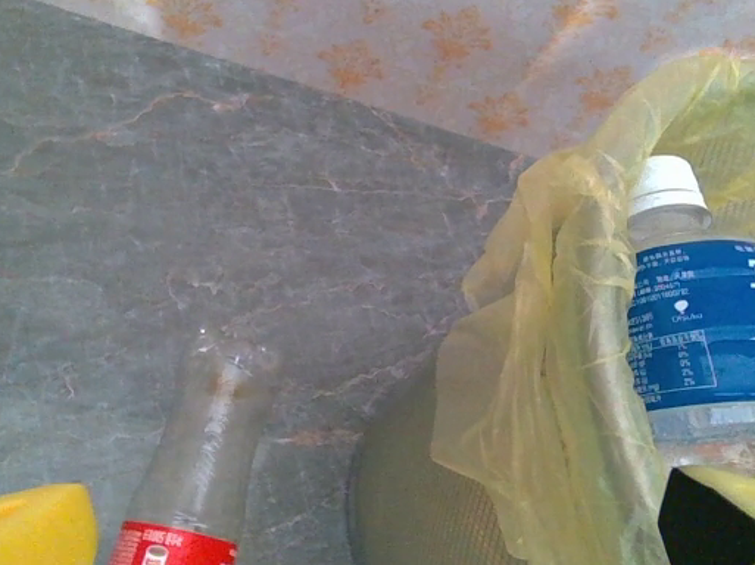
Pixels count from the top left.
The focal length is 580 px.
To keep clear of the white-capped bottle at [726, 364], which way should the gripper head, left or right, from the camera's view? left
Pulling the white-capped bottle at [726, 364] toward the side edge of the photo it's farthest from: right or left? left
